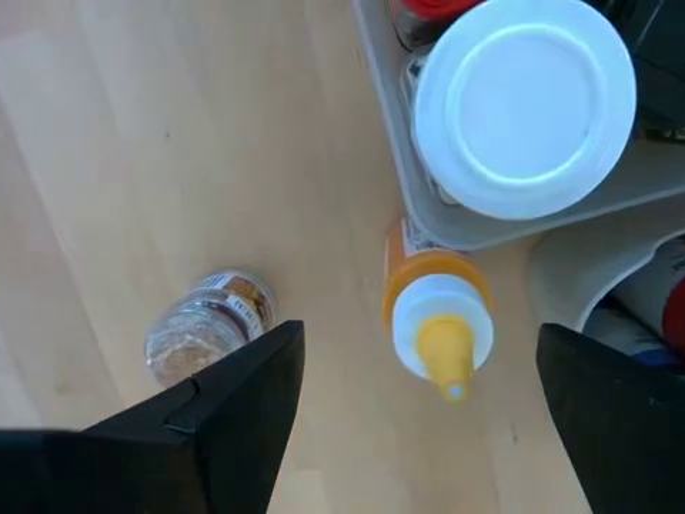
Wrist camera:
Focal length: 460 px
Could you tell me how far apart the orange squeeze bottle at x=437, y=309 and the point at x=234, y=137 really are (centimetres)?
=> Just about 13.3 centimetres.
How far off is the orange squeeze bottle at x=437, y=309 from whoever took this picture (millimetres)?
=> 120 millimetres.
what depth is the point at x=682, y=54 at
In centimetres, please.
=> The camera is 10.7 centimetres from the point at x=682, y=54.
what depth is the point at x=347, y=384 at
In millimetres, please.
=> 236 millimetres from the camera.
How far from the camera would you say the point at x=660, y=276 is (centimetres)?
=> 15.5 centimetres or so.
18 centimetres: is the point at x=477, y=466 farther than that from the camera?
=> yes
